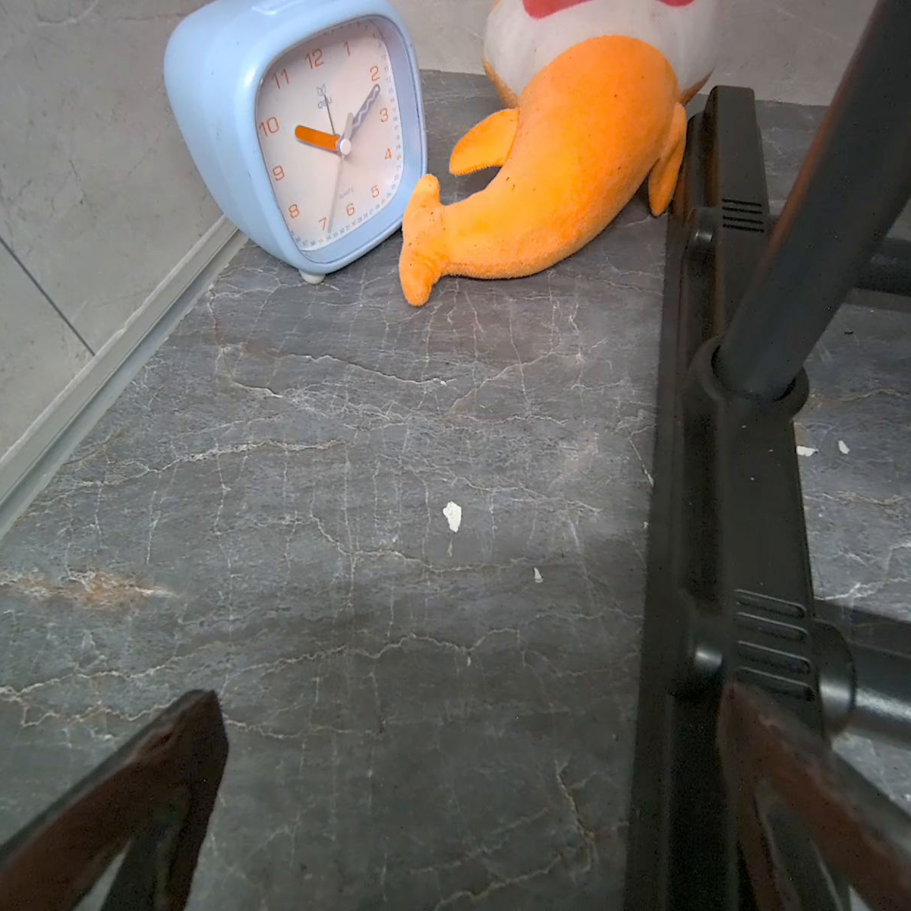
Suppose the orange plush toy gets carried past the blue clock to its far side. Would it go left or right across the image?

left

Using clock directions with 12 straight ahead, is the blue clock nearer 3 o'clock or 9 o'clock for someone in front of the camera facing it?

3 o'clock

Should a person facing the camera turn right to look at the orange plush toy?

no

